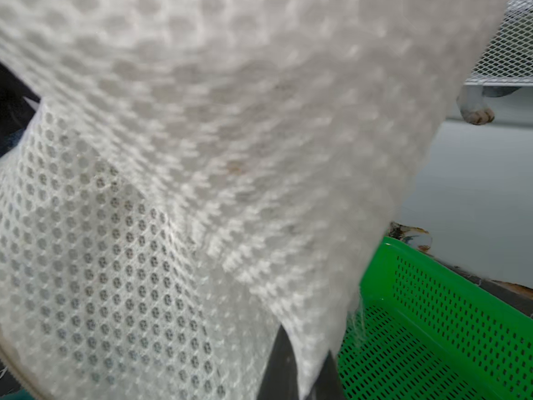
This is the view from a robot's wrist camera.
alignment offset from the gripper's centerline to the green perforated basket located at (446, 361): Right by 191 millimeters / down by 315 millimeters
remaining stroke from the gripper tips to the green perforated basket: 192 millimeters
